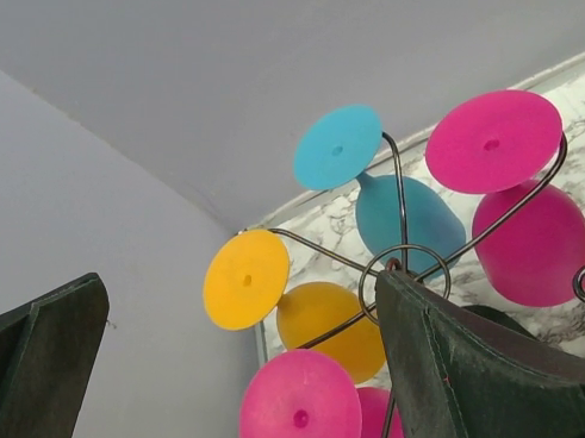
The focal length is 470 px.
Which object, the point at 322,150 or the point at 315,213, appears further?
the point at 315,213

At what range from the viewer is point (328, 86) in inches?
26.11

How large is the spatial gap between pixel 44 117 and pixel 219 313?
41.5 cm

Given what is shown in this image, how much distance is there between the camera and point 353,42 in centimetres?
61.6

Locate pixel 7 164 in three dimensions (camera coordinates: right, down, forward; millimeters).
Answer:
(-311, -59, 489)

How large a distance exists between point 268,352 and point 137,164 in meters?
0.35

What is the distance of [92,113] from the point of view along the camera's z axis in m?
0.62

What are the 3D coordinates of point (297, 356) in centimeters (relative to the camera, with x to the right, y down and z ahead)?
(0.2, 8.0, 27.0)

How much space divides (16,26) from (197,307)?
42.5cm

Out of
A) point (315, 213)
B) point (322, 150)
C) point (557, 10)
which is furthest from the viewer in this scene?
point (315, 213)

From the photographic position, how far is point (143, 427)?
49.1 cm

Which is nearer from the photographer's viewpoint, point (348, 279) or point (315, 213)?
point (348, 279)

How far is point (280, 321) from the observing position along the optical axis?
1.233 ft

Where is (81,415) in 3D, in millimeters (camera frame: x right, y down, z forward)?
(-203, 190, 433)

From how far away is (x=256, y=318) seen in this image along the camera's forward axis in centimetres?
30.4

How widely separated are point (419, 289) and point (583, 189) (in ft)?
1.83

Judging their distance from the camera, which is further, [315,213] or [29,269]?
[315,213]

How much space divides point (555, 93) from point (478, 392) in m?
0.70

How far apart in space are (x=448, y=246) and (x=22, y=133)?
0.48 meters

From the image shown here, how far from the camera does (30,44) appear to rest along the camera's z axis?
53.3cm

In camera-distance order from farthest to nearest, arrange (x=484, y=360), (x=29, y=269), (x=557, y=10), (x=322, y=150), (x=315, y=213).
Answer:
(x=315, y=213)
(x=557, y=10)
(x=29, y=269)
(x=322, y=150)
(x=484, y=360)

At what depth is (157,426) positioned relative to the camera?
1.674ft

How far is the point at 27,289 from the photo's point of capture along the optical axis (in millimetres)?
444
